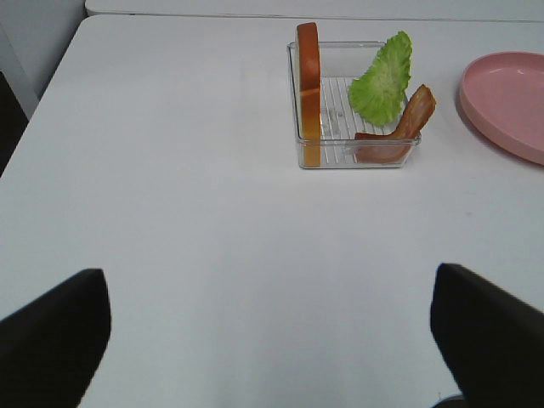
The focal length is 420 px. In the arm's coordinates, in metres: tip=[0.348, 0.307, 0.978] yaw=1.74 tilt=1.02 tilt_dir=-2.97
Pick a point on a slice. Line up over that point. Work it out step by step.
Slice: at (308, 70)
Spot straight below the gripper: below the image
Gap right in the image ≈ 0.040 m
Gap up in the image ≈ 0.287 m
Image right, in the arm's axes = (cos(yaw), sin(yaw)) = (cos(1.74), sin(1.74)) = (-0.168, 0.986)
Image up, in the arm's axes = (-sin(yaw), cos(yaw)) = (-0.986, -0.168)
Move = gap right * image right + gap up * image up = 0.040 * (-0.168, 0.986) + 0.287 * (-0.986, -0.168) = (-0.290, -0.009) m
New position = tip + move = (0.348, 0.307) + (-0.290, -0.009) = (0.058, 0.298) m
Distance to move = sqrt((-0.290)^2 + (-0.009)^2) = 0.290 m
Lined up before moving (within 0.02 m)? 0.290 >= 0.02, so no
